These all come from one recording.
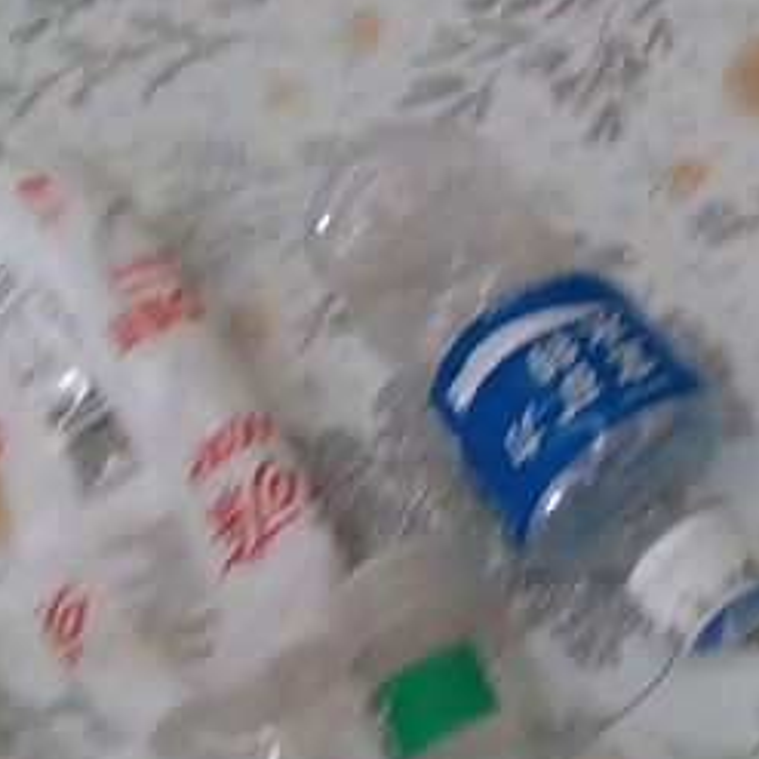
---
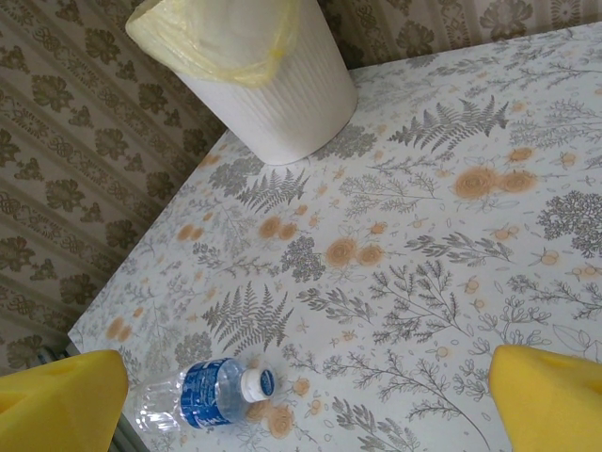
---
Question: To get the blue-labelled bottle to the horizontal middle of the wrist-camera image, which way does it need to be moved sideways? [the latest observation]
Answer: right

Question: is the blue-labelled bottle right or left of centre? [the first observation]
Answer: right

